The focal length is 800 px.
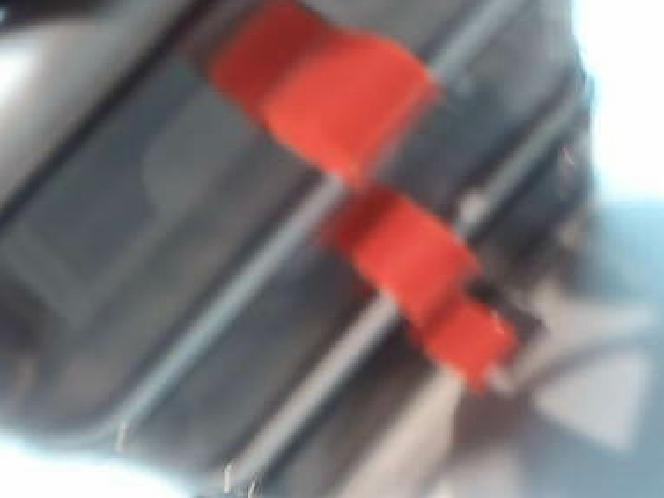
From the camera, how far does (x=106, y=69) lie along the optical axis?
79mm

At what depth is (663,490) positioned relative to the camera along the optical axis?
7.17 inches

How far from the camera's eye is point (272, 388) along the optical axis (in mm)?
155

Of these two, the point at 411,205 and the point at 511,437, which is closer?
the point at 411,205

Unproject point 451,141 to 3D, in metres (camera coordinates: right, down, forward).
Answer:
(0.021, -0.019, 0.143)

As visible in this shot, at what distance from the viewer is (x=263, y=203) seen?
114 millimetres

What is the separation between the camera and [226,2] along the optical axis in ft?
0.28

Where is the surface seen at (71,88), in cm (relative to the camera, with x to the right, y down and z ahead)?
(-2.6, -1.6, 7.8)

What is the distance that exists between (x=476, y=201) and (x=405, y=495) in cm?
8.0

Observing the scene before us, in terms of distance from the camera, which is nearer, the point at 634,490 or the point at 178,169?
the point at 178,169

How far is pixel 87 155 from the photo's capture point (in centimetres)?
8.7

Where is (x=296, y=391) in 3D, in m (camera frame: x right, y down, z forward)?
(-0.007, 0.029, 0.161)

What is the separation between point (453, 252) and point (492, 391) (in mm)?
80

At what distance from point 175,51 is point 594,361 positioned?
0.14m

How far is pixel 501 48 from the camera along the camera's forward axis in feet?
0.43

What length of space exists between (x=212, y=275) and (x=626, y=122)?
14.3 centimetres

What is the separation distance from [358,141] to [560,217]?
125 mm

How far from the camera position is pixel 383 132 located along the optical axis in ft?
0.29

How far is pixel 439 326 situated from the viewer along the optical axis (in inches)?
6.94

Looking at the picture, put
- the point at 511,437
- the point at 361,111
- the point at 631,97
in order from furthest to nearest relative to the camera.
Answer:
the point at 631,97, the point at 511,437, the point at 361,111

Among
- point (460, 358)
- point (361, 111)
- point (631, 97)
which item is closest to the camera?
point (361, 111)

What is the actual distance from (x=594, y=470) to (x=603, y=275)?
4.7 cm

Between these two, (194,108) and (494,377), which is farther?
(494,377)
